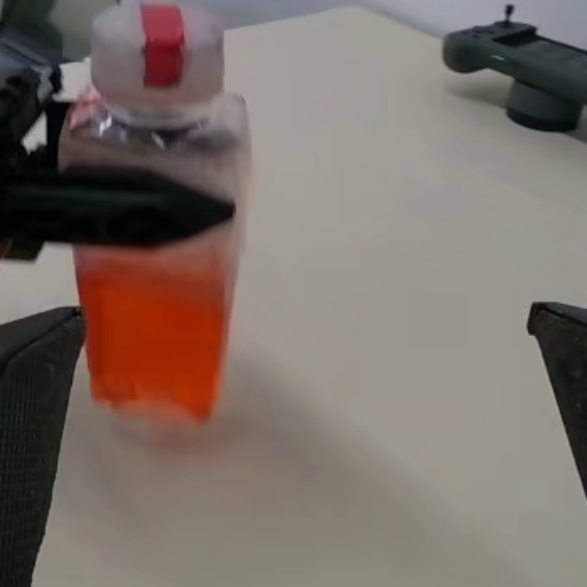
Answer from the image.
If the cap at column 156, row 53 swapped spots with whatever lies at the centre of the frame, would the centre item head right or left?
left
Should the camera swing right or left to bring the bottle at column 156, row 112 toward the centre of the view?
left
